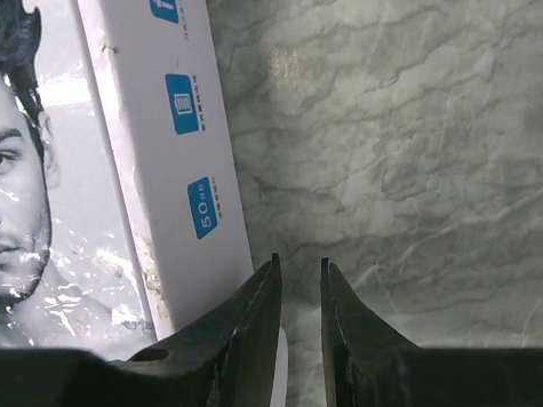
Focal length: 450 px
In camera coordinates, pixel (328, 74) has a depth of 14 cm.
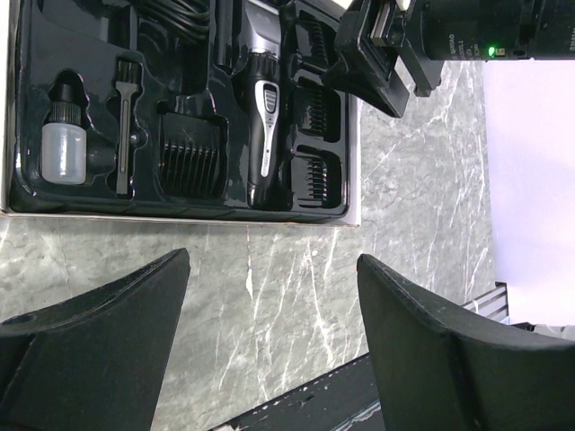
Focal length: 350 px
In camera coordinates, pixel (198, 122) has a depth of 25 cm.
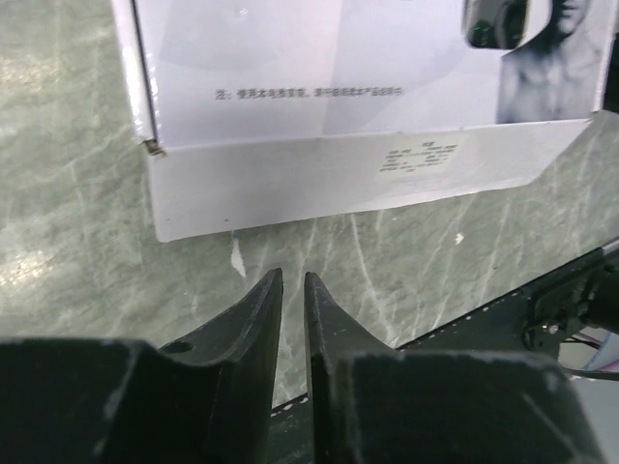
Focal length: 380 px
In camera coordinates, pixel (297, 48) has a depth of 15 cm.
